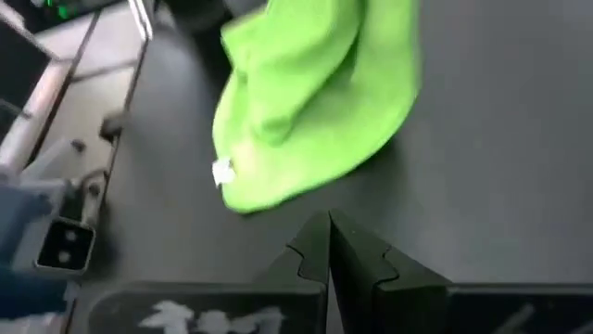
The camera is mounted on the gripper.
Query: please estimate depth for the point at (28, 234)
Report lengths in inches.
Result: It's 9.9 in away.
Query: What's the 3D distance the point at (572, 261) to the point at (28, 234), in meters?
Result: Close to 0.399 m.
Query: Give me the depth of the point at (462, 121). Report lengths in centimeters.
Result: It's roughly 24.0 cm from the lens.
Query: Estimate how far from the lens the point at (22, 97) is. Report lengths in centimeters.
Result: I'd say 205.6 cm.
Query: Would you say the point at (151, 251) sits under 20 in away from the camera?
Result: Yes.
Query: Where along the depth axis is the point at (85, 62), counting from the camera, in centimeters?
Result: 218.1 cm from the camera.
